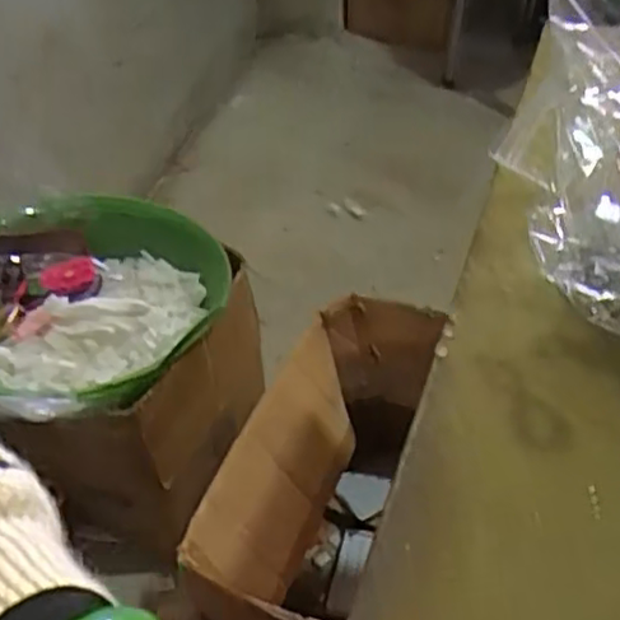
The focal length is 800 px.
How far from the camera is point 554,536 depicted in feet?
1.023

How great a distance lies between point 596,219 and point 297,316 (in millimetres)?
1030

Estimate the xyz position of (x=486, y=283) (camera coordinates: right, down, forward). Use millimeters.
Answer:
(91, -14, 418)

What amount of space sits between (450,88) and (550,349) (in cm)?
161.2

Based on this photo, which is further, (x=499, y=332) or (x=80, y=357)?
(x=80, y=357)

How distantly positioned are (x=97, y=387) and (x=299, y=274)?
2.741 feet

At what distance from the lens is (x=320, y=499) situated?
90.1 cm

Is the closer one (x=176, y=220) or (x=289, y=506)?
(x=289, y=506)

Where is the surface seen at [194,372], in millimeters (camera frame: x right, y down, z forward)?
(-134, 72, 919)

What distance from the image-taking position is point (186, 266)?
1.096 m

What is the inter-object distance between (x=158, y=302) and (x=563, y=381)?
0.726 meters

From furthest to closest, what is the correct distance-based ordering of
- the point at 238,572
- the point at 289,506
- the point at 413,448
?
the point at 289,506
the point at 238,572
the point at 413,448

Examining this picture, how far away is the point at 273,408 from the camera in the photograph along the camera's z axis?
34.44 inches

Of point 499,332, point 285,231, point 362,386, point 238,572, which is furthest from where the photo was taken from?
point 285,231

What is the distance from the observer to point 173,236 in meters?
1.078

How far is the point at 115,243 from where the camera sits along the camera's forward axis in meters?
1.109

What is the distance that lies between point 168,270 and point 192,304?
9.3 cm

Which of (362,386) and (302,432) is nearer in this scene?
(302,432)

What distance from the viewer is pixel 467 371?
38.3cm

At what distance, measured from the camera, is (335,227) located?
5.240ft

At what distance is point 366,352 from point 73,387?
35.5cm

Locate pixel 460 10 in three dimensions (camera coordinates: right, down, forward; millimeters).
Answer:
(361, -722, 1927)

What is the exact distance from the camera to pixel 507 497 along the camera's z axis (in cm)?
32.5
